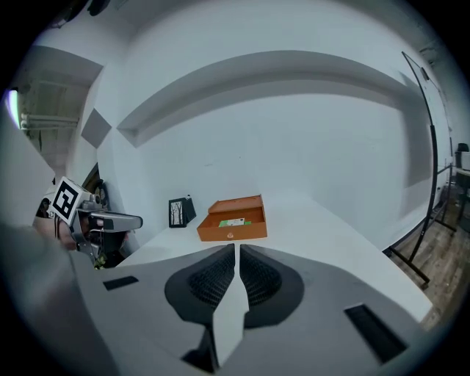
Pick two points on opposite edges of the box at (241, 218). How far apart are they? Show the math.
Real size ~ 27.9 cm
Edges: (201, 223), (264, 216)
Size in the image = sqrt((264 - 201)**2 + (223 - 216)**2) = 63 px
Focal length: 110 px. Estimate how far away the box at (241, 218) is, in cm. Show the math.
Depth = focal length * real size / size in the image = 110 * 27.9 / 63 = 48.7 cm
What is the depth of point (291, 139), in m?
0.52
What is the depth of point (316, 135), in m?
0.49
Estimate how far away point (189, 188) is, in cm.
66.9
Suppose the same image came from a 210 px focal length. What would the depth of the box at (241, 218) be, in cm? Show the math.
Depth = focal length * real size / size in the image = 210 * 27.9 / 63 = 93.0 cm
